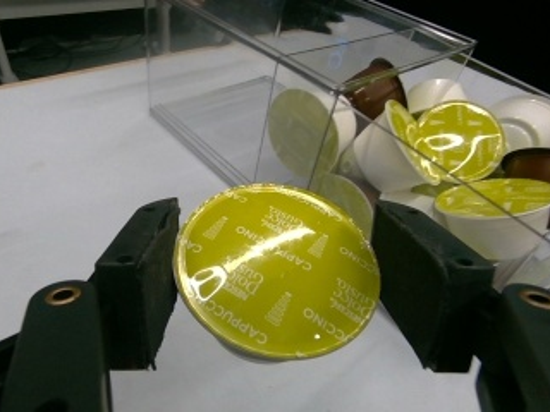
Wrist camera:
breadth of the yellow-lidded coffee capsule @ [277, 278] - 5.1 cm
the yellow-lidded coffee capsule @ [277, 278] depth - 9.2 cm
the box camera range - 29.7 cm
